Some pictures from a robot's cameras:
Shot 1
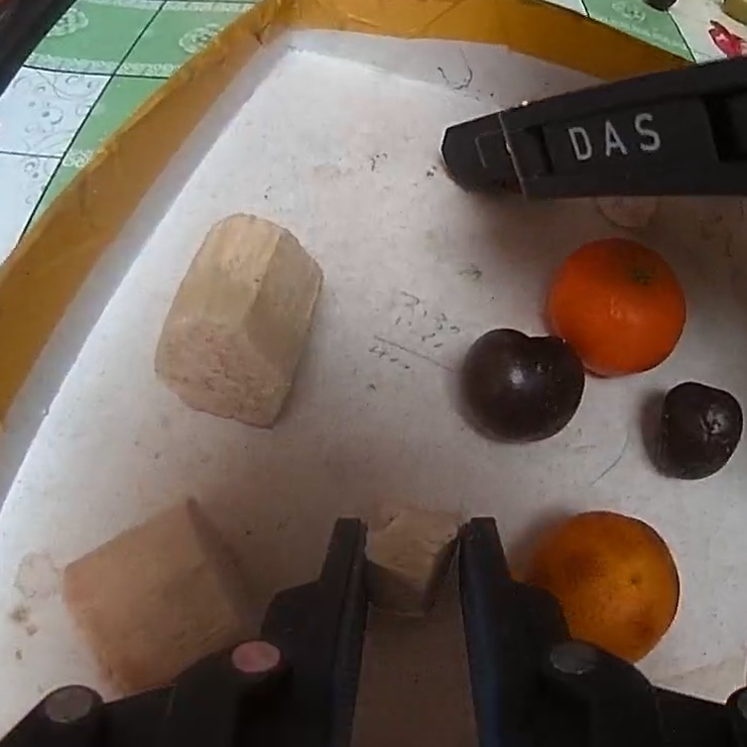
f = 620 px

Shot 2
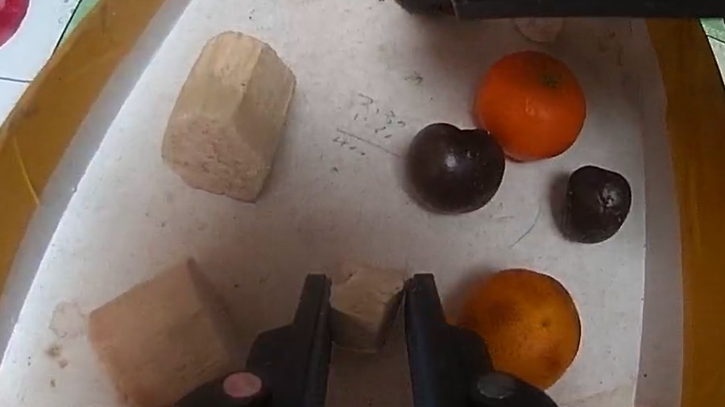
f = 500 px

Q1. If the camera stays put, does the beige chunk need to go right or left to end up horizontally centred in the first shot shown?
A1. right

